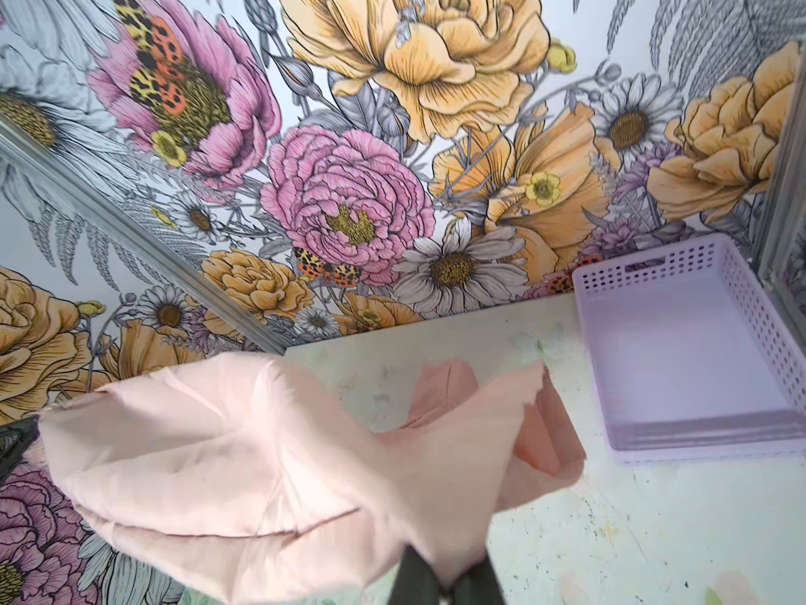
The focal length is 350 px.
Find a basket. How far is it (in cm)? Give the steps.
Location: (708, 386)
Opposite edges: (682, 241), (732, 457)
Apparent size = sqrt((732 - 682)^2 + (457 - 241)^2) = 222 px
True size: about 33.4 cm
Distance from the camera = focal length * true size / apparent size = 350 * 33.4 / 222 = 52.7 cm
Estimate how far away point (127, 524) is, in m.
0.236
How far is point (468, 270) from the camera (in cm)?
77.8
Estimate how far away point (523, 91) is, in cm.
50.4
